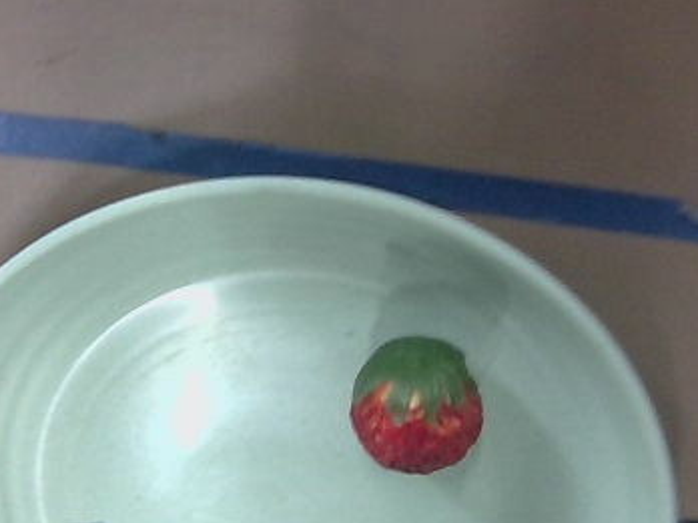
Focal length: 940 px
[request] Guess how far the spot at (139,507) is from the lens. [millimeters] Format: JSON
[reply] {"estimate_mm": 251}
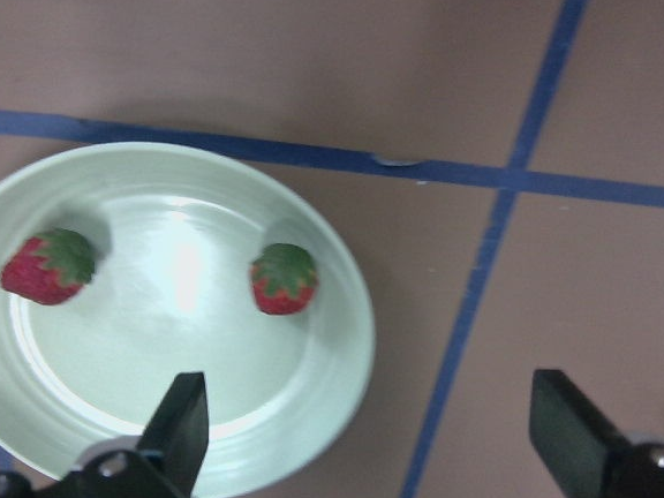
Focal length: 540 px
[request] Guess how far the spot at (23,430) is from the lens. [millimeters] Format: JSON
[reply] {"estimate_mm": 267}
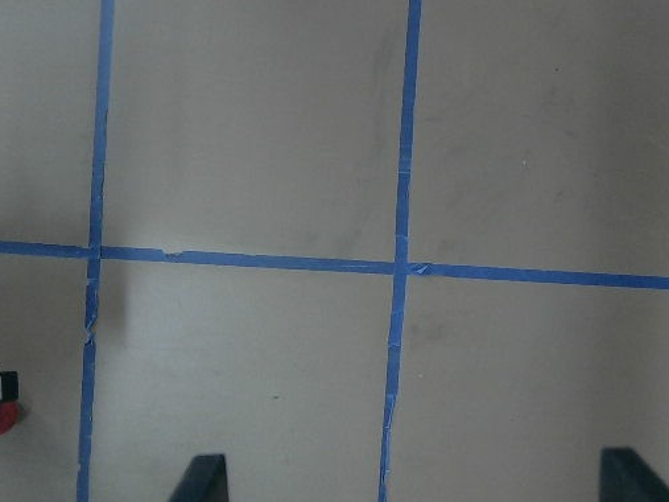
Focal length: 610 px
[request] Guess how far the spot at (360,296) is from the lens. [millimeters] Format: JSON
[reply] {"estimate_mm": 492}
